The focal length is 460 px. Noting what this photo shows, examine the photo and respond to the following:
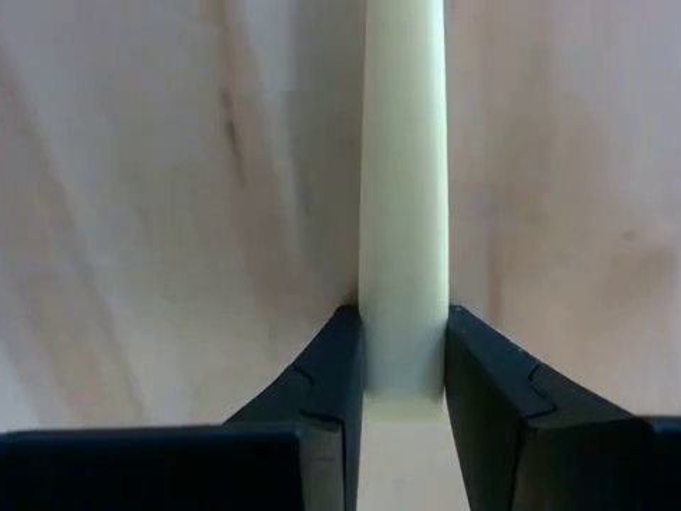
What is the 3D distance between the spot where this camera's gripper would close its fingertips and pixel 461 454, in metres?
0.029

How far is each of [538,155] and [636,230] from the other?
2.8 cm

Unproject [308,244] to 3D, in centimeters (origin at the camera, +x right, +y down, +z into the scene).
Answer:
(-0.6, -0.2, 8.4)

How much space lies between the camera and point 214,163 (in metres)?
0.078

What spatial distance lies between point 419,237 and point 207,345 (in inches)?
1.85

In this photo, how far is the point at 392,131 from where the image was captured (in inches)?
2.92

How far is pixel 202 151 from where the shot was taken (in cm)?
7.8

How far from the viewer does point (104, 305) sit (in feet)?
0.291

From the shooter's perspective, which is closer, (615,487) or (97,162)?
(615,487)

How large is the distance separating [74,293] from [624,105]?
10.7cm

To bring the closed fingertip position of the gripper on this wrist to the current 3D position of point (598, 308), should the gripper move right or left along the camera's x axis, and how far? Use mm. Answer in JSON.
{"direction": "right", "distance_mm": 39}

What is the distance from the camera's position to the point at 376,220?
0.079 m

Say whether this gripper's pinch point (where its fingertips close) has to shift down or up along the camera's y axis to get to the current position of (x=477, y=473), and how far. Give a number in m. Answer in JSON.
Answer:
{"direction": "down", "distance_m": 0.022}

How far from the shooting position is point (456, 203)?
0.273 feet

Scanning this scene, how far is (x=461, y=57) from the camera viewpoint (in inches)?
2.96

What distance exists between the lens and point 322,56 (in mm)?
73

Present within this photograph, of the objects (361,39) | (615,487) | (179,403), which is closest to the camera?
(615,487)

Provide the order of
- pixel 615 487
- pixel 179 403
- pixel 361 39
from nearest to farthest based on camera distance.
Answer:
1. pixel 615 487
2. pixel 361 39
3. pixel 179 403

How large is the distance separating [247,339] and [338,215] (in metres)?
0.032

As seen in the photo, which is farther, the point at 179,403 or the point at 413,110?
the point at 179,403

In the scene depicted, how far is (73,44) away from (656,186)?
0.106 meters

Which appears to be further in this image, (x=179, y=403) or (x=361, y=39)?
(x=179, y=403)

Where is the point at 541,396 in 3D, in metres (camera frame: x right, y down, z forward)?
(0.029, 0.020, 0.064)

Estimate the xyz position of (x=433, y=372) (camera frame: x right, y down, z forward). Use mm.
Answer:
(18, 23, 89)

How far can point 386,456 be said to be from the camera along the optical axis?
102mm

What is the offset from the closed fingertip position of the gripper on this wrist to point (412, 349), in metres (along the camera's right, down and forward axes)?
(-0.003, 0.000, -0.022)
